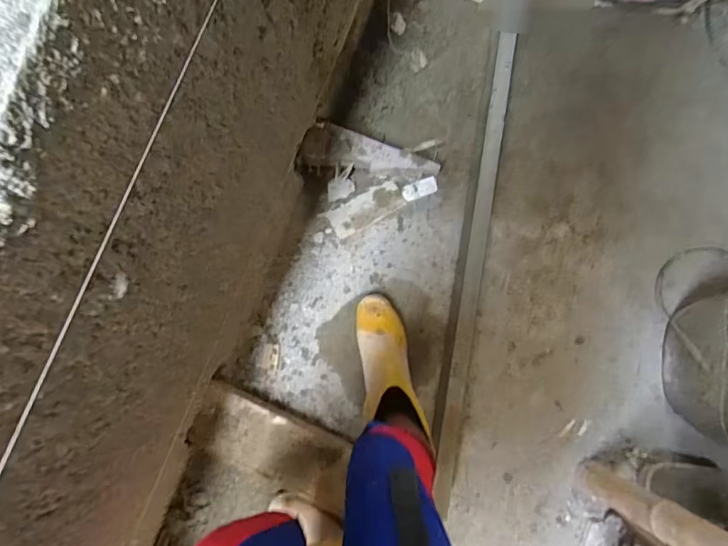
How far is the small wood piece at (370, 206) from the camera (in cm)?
111.5
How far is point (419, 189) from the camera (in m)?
1.125
